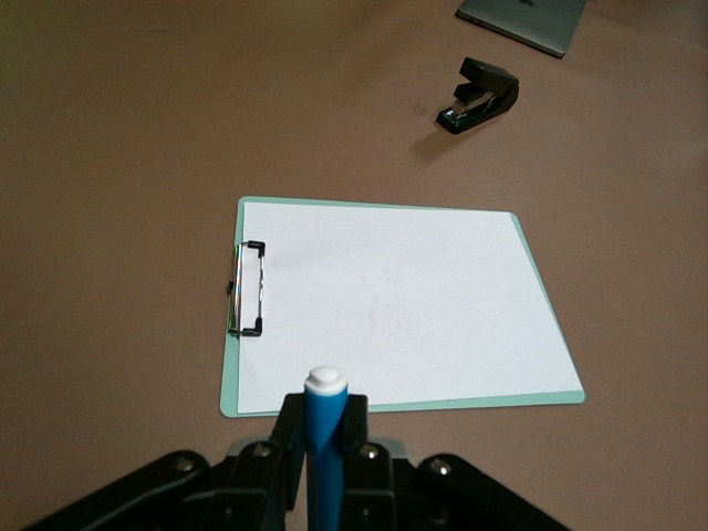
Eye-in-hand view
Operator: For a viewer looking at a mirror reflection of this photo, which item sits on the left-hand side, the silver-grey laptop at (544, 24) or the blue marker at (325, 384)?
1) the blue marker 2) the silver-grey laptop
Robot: 2)
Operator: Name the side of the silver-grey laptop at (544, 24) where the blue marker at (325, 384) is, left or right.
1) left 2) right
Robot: 1)
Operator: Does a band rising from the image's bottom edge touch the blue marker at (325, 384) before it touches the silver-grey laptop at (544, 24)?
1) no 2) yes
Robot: 2)
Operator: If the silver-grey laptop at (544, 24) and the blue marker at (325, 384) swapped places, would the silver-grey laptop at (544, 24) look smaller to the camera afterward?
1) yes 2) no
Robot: 2)
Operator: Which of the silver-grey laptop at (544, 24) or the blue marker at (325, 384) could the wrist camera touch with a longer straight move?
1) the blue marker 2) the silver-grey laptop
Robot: 2)
